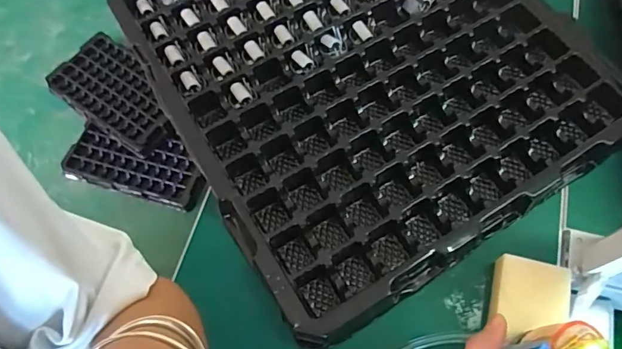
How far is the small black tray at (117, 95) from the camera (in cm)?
123.4
